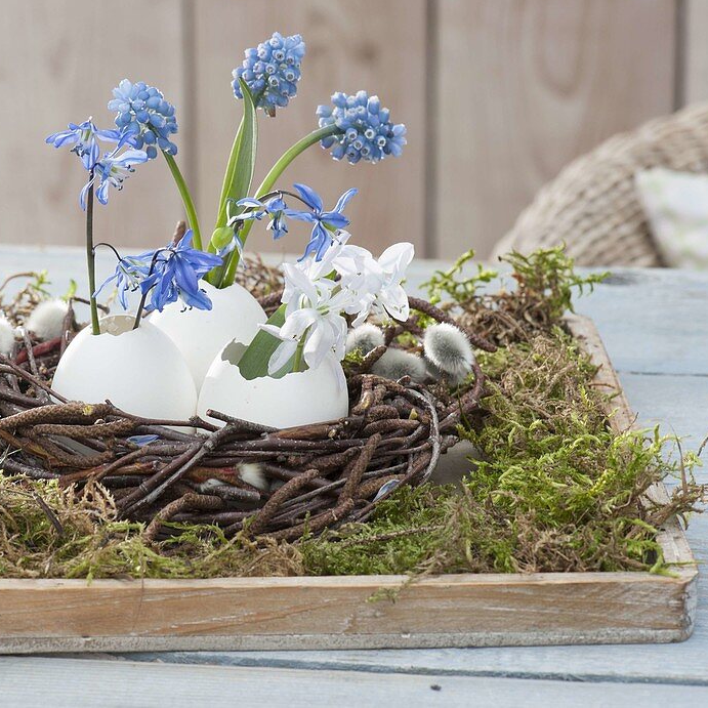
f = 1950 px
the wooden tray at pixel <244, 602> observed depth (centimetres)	57.4
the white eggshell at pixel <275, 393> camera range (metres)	0.621
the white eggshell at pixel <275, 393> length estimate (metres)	0.047
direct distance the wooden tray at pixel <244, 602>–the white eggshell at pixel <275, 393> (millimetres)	77
